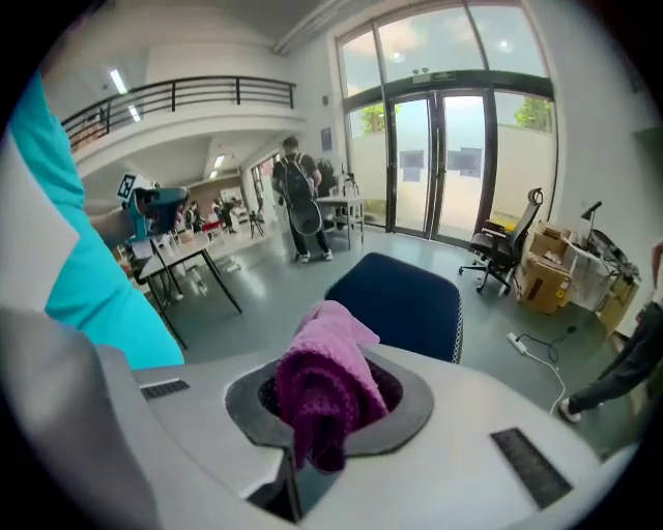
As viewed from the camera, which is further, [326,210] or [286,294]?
[326,210]

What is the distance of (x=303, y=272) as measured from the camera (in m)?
2.014

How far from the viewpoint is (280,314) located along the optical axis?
138.3 centimetres

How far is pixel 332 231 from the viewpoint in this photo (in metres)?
3.173

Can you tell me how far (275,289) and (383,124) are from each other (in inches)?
128.42

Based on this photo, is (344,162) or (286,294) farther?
(344,162)

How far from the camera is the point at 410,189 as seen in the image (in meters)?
2.453

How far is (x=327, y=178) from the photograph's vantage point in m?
2.919

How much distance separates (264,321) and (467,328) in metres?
1.789

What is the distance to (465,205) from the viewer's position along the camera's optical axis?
1.903 meters

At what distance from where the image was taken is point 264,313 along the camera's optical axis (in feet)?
4.597

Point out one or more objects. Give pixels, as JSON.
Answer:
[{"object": "cloth", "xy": [326, 388]}]

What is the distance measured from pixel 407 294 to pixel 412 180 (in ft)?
9.007

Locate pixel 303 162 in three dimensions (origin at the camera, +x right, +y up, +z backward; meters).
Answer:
(-0.371, 1.210, -1.689)

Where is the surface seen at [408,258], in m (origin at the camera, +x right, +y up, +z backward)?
(1.083, 0.046, -2.120)

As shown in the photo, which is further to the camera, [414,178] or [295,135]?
[295,135]

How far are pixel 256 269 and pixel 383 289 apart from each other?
220.2 cm

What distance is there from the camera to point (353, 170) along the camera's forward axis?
3082 mm
